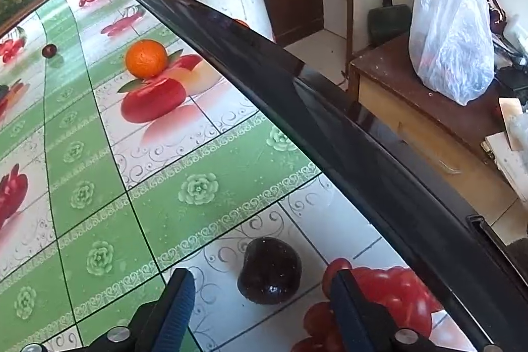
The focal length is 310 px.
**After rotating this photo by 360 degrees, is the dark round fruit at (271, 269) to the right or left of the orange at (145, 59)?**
Right

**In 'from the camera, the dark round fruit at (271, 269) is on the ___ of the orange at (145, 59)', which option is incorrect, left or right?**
Left

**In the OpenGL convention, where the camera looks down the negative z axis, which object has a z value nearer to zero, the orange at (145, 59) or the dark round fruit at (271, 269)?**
The dark round fruit

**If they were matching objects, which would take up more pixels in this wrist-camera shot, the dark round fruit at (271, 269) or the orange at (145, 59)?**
The dark round fruit

